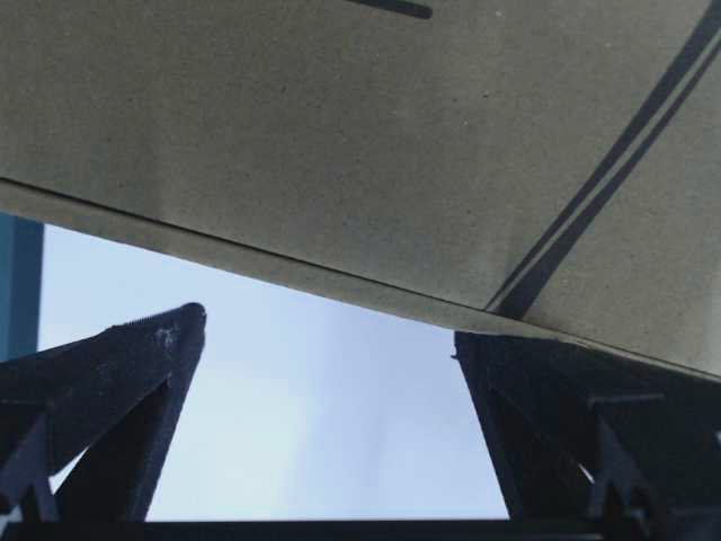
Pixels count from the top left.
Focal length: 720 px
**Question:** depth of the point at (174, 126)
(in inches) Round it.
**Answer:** 5in

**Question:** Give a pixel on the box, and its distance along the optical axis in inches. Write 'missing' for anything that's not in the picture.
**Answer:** (338, 135), 5in

